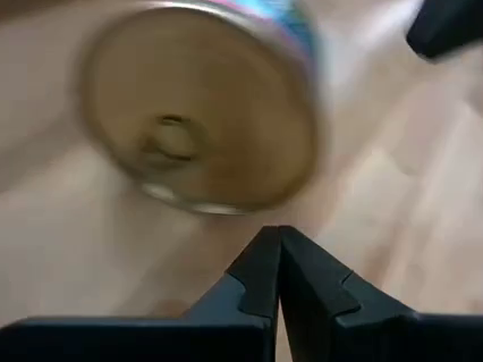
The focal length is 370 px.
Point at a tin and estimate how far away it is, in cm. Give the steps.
Position in the image: (200, 108)
Edge pixels: (80, 99), (317, 89)
Size in pixels = √((317 − 80)² + (99 − 89)²) = 237 px
Actual size ≈ 7.5 cm
Depth = focal length × actual size / size in pixels = 370 × 7.5 / 237 = 11.7 cm
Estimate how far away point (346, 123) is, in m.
0.24
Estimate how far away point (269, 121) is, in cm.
11.3
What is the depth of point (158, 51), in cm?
10.2
